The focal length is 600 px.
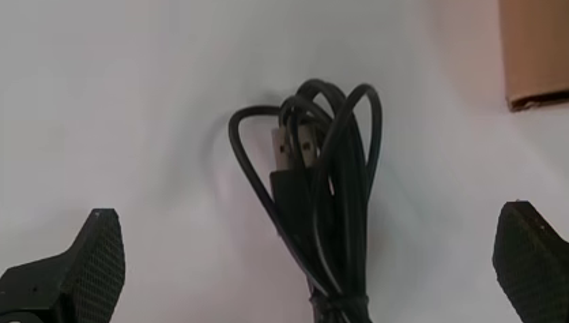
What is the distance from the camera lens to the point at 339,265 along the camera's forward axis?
0.17 meters

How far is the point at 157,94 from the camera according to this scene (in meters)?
0.18

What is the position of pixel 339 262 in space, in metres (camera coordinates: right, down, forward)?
(0.016, 0.030, 0.174)

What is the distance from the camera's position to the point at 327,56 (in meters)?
0.20

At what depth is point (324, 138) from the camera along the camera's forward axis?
172 mm

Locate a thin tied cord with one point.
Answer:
(328,211)

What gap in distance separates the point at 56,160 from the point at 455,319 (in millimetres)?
145

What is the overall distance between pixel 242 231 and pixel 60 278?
0.268 ft

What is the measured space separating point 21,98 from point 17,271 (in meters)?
0.07

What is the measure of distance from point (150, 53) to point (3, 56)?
0.04m

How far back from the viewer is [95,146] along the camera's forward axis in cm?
17.5

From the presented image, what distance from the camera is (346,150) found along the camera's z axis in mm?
176

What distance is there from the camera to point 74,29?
0.571ft

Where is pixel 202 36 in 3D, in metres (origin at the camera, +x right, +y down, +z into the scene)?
(-0.026, -0.039, 0.186)

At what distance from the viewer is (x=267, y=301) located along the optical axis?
0.19 m
